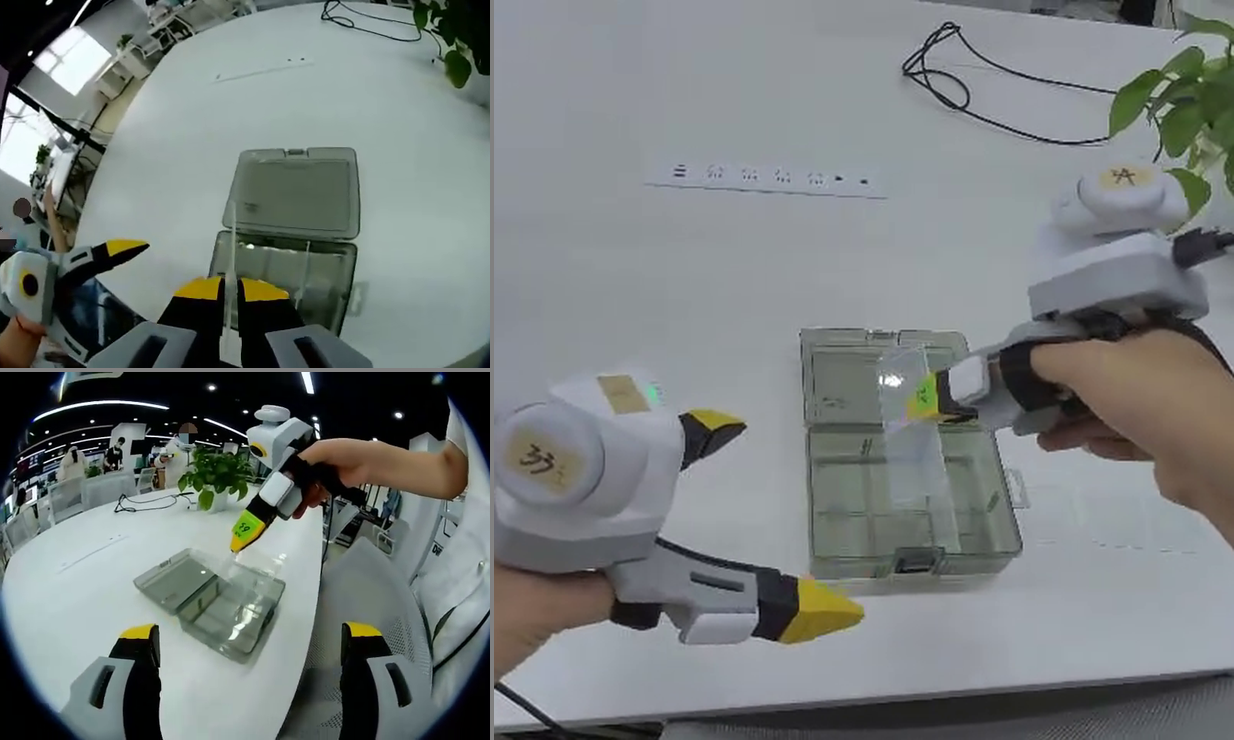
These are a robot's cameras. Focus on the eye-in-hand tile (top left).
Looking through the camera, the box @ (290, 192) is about 23.5 centimetres away.
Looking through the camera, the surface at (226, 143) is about 34.6 centimetres away.
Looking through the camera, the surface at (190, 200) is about 32.5 centimetres away.
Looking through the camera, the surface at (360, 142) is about 24.7 centimetres away.
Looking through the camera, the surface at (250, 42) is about 50.5 centimetres away.
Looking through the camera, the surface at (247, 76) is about 41.9 centimetres away.
